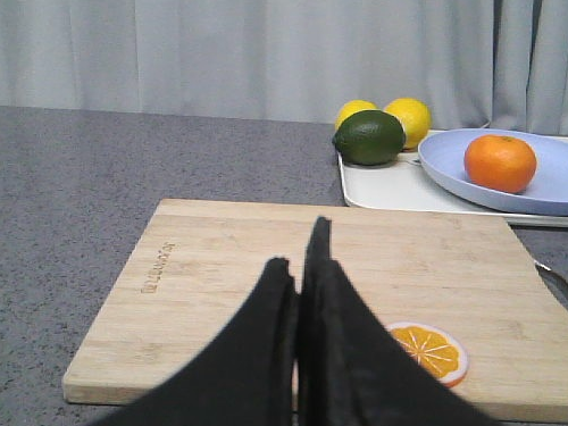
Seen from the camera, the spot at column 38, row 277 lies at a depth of 44.9 centimeters.
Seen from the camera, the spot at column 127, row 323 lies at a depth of 37.6 centimeters.
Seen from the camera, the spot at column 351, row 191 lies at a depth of 61.7 centimeters.
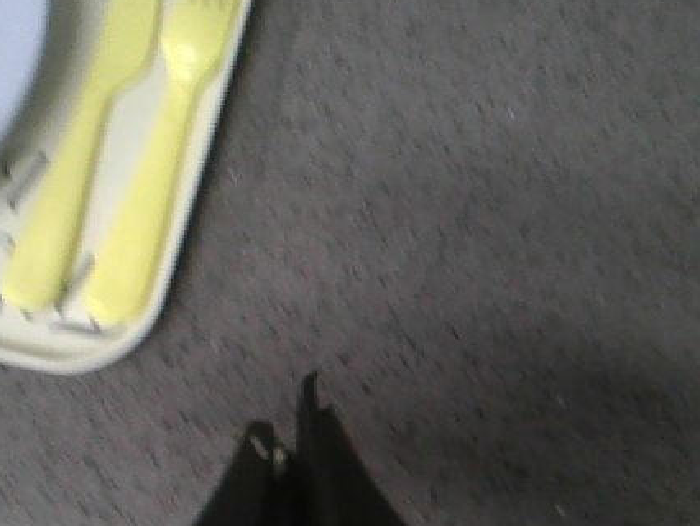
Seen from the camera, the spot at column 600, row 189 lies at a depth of 32.1 centimeters.
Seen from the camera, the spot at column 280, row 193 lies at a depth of 31.2 centimeters.
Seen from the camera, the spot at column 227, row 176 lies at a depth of 31.2 centimeters.
